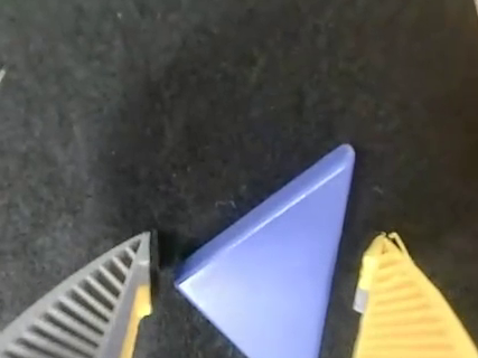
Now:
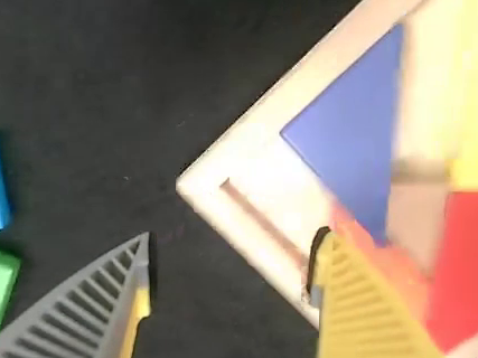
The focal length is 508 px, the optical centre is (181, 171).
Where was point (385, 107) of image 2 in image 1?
out of view
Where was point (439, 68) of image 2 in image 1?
out of view
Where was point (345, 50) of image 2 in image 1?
out of view
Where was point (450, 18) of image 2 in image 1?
out of view
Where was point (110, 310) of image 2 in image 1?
on the gripper
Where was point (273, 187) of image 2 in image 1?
out of view
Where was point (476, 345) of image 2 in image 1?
out of view
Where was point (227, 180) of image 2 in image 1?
out of view
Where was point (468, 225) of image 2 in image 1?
out of view
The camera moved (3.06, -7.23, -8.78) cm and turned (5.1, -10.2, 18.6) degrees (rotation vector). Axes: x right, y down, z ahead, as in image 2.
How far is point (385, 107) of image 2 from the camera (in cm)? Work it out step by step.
Same point in image 1: out of view, so can't triangulate
Depth by eye: about 15.1 cm
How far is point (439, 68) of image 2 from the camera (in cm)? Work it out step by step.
Same point in image 1: out of view, so can't triangulate
Depth by eye: about 14.6 cm
